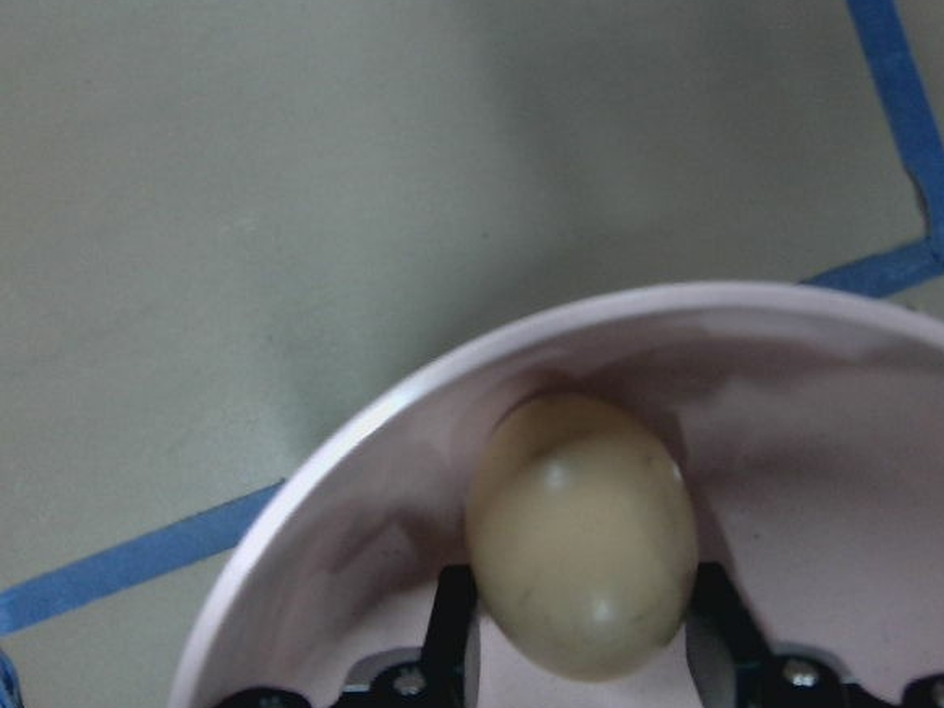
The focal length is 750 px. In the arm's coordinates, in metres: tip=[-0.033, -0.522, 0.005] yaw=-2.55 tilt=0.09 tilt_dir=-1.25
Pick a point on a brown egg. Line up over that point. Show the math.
Brown egg: pixel (583, 537)
Spot straight below the gripper: (580, 612)
Error right in the image ≈ -0.001 m
Error up in the image ≈ 0.024 m
Image right, in the arm's axes = (cos(yaw), sin(yaw)) = (cos(-2.55), sin(-2.55)) = (-0.830, -0.558)
Image up, in the arm's axes = (-sin(yaw), cos(yaw)) = (0.558, -0.830)
Move = error right × image right + error up × image up = -0.001 × (-0.830, -0.558) + 0.024 × (0.558, -0.830) = (0.014, -0.019) m
New position = tip + move = (-0.033, -0.522) + (0.014, -0.019) = (-0.019, -0.541) m
Length of the move = √(0.014² + (-0.019)²) = 0.024 m
Lined up before moving (within 0.02 m)? 0.024 ≥ 0.02, so no
